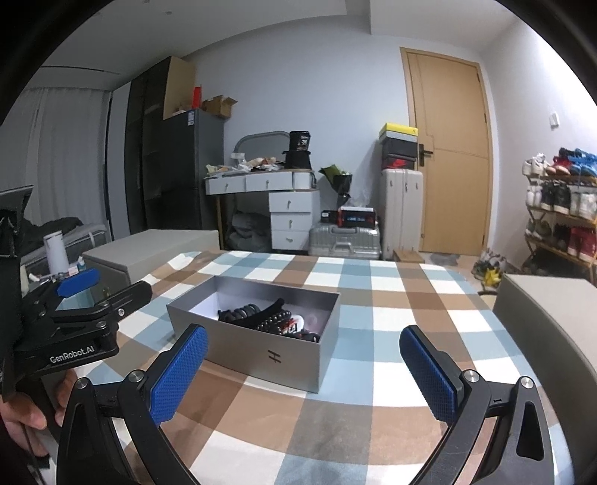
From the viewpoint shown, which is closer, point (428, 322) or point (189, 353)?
point (189, 353)

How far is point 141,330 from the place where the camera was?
10.48 inches

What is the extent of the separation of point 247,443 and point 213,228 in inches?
84.71

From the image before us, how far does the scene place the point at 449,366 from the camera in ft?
0.22

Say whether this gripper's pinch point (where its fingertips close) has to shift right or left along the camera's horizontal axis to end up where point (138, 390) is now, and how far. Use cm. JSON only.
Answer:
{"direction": "left", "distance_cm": 5.7}

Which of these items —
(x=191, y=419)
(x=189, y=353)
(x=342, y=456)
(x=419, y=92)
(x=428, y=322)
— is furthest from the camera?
(x=419, y=92)

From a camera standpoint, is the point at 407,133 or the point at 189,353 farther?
the point at 407,133

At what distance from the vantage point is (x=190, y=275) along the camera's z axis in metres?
0.47

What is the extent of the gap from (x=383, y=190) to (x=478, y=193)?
1119mm

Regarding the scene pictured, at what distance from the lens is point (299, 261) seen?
0.55m

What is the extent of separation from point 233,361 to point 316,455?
0.13 meters

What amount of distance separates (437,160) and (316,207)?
123.6cm

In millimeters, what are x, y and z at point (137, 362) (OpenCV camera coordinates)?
(-203, 125, 203)

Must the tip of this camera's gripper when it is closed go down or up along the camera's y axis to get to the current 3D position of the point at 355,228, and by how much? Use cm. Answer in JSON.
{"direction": "up", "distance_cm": 22.8}

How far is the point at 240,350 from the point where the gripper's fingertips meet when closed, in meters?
0.11

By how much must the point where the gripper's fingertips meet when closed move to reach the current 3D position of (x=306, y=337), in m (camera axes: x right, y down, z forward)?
(0.000, 0.044, 0.099)

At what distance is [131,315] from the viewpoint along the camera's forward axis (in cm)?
29.9

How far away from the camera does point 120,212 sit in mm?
2199

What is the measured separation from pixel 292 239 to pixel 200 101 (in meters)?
1.85

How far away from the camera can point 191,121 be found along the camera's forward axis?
1604 mm

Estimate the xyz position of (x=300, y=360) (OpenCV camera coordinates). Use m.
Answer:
(-0.004, 0.086, 0.182)

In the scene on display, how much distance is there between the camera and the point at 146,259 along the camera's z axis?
0.45 metres

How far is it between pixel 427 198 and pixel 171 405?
7.369 ft

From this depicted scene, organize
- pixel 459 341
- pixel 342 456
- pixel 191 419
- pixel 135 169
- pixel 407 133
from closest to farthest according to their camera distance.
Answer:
pixel 342 456, pixel 191 419, pixel 459 341, pixel 407 133, pixel 135 169

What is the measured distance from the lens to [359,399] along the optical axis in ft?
0.59

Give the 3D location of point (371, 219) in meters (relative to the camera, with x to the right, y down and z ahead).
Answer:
(0.422, -0.249, 1.398)
